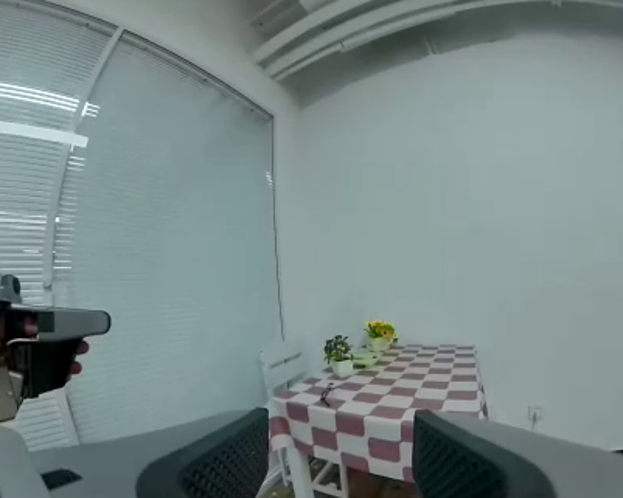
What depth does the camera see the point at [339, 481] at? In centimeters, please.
Approximately 90 cm.

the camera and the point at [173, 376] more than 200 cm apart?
No.

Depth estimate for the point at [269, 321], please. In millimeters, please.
Approximately 1256 mm.

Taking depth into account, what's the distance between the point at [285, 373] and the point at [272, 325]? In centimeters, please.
Approximately 28 cm.

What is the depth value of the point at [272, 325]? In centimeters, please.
Approximately 127 cm.

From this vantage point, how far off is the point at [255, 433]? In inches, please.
Approximately 3 in.

